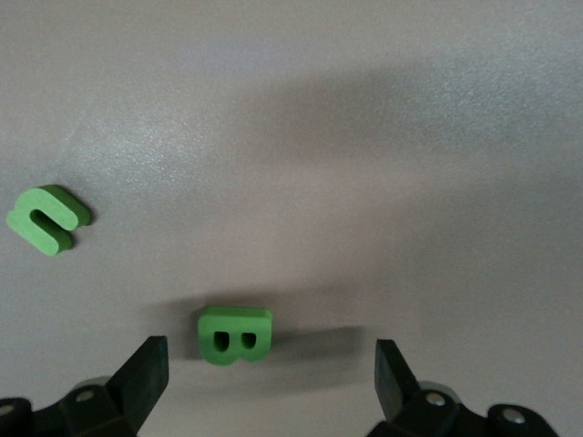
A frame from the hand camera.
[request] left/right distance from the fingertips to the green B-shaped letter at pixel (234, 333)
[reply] 15 millimeters left
